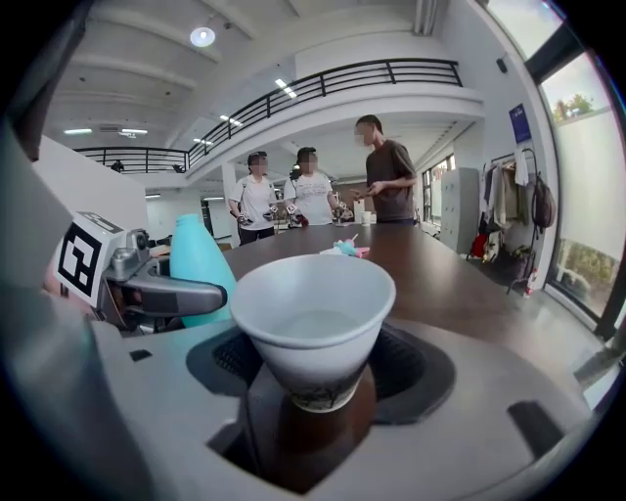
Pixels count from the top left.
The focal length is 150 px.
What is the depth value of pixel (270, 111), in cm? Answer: 249.2 cm
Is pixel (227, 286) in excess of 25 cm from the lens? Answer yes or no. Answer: no
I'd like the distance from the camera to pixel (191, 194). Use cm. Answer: 500.0 cm
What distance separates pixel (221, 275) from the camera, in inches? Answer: 5.9 in
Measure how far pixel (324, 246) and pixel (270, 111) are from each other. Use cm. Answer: 367.0 cm
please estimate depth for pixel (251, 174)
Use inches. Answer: 56.6 in
